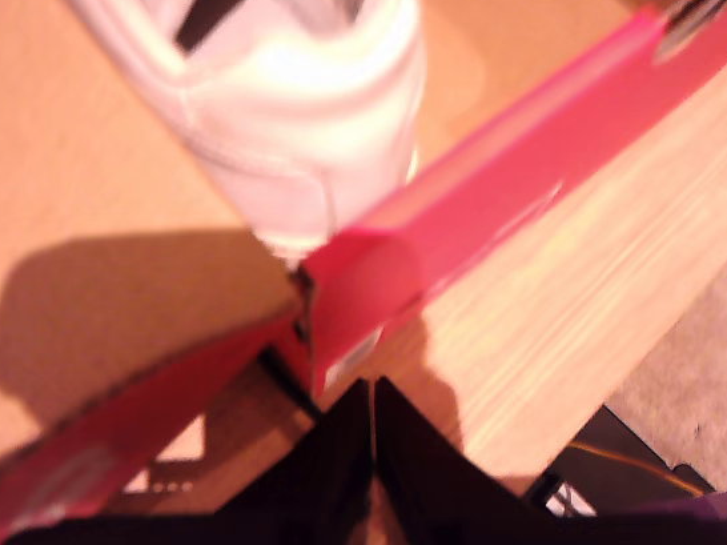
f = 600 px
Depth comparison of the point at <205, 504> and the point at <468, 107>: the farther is the point at <468, 107>.
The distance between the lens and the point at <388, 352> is 8 inches.
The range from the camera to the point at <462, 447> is 7 inches.
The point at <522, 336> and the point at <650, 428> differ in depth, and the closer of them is the point at <522, 336>.
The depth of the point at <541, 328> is 8 inches.
